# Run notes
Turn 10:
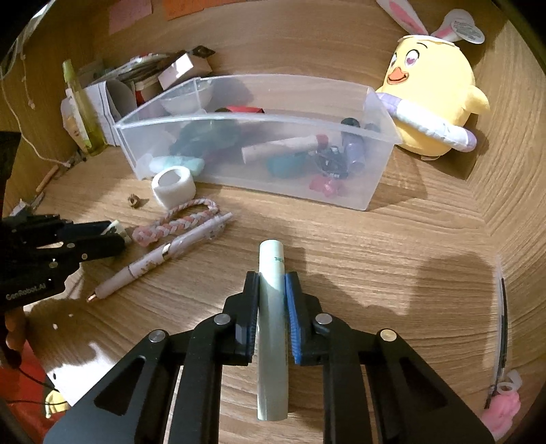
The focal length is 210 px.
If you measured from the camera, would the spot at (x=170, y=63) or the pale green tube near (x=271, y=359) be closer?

the pale green tube near (x=271, y=359)

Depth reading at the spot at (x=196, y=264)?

~145 millimetres

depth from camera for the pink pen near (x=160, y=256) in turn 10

~140 millimetres

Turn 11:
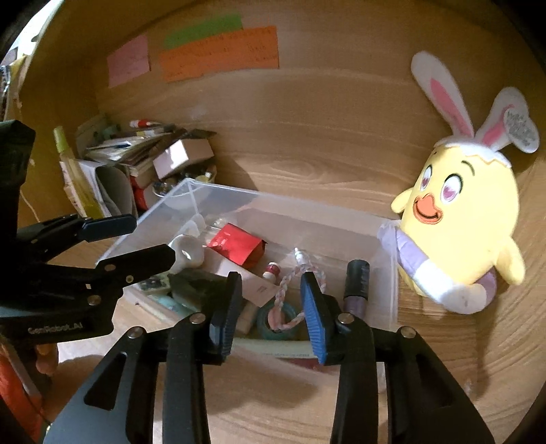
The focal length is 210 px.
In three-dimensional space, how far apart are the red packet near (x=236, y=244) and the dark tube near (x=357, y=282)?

~138 millimetres

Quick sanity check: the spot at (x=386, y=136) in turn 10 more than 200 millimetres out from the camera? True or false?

false

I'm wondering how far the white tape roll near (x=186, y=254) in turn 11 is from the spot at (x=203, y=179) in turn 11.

~143 millimetres

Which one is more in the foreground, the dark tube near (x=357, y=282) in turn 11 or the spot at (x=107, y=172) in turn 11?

the dark tube near (x=357, y=282) in turn 11

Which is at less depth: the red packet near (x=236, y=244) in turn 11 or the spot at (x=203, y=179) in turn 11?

the red packet near (x=236, y=244) in turn 11

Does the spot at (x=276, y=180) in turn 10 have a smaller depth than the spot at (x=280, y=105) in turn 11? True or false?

true

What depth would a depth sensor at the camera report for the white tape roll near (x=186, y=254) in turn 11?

~200 millimetres

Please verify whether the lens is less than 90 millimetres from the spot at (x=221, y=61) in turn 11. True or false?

false

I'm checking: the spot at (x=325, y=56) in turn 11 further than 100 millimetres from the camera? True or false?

true

